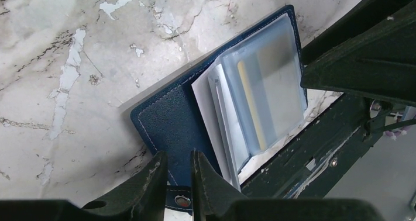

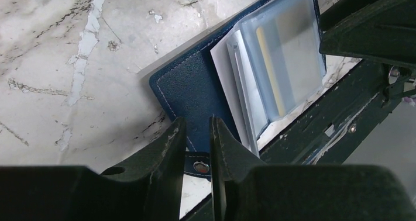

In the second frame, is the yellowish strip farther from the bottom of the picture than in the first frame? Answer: yes
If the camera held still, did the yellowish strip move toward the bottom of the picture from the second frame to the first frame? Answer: yes
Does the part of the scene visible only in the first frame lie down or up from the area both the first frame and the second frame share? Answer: up
